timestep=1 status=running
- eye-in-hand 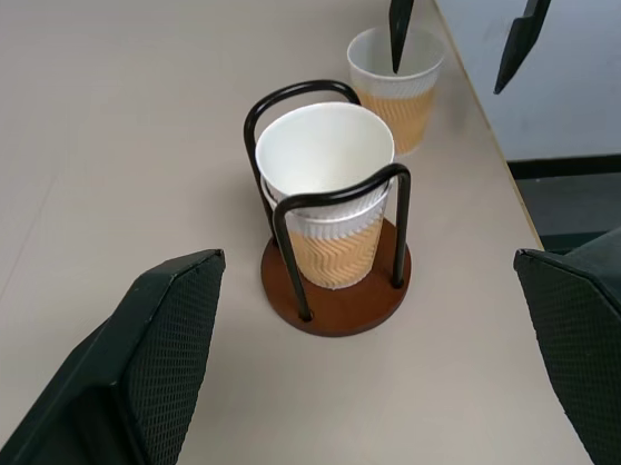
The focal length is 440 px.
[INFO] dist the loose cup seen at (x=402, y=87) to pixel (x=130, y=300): 28.0 cm
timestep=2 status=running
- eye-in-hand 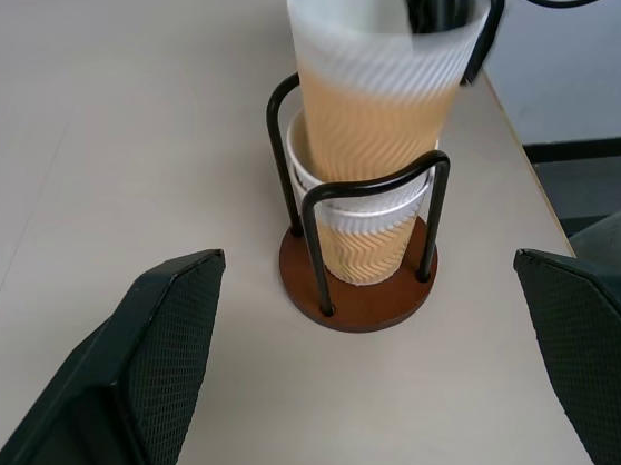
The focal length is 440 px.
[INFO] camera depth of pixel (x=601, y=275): 7.6 cm
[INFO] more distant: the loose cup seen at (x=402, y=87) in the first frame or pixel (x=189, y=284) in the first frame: the loose cup seen at (x=402, y=87) in the first frame
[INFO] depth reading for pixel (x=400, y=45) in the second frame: 13.3 cm
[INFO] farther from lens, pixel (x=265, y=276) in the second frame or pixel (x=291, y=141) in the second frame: pixel (x=265, y=276) in the second frame
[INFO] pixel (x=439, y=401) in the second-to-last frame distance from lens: 25.1 cm
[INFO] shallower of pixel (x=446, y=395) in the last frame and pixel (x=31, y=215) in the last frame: pixel (x=446, y=395) in the last frame
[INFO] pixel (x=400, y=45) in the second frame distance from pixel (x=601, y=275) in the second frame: 9.0 cm
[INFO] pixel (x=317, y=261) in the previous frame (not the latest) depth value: 25.7 cm
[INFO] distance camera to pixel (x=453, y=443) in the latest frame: 23.0 cm
